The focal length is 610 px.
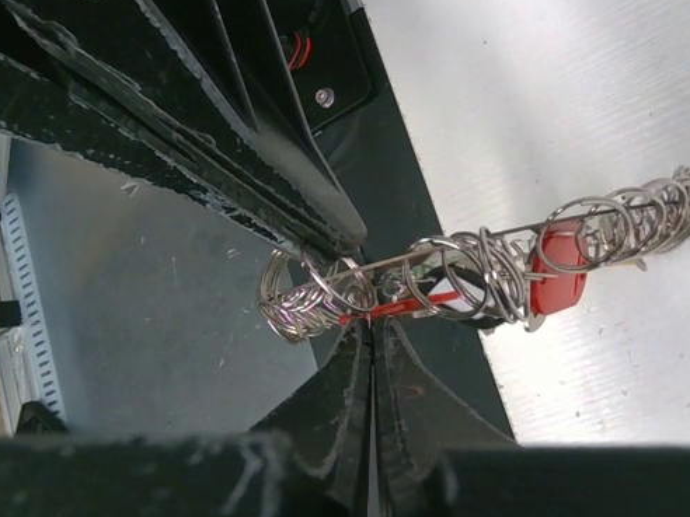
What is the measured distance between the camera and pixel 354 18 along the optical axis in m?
0.421

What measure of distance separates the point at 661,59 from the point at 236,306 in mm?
342

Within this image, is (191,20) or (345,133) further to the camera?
(345,133)

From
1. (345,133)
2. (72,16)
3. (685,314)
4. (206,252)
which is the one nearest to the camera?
(72,16)

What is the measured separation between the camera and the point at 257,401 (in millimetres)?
478

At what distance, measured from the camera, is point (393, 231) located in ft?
1.326

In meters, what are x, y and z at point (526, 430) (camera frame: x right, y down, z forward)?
(0.108, 0.102, 0.353)

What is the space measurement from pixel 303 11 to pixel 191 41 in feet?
1.044

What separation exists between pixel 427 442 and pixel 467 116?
0.325m

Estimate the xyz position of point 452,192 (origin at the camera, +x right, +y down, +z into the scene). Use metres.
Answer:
(0.068, -0.042, 0.379)

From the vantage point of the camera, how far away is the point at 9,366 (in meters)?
0.695

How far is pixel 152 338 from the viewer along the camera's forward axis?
21.66 inches

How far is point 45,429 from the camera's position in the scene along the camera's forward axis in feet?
2.066

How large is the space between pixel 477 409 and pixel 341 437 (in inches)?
12.42

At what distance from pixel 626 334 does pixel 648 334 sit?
1.1 centimetres

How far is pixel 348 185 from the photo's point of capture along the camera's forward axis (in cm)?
42.5

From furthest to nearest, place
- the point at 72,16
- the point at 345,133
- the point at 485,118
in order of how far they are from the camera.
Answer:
the point at 345,133, the point at 485,118, the point at 72,16

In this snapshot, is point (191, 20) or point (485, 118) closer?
point (191, 20)

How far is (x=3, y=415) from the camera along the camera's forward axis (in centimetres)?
70.7

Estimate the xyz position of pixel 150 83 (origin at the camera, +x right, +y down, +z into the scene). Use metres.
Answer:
(-0.036, -0.033, 0.114)

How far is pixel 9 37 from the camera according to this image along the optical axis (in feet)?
0.344

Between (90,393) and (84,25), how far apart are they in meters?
0.567
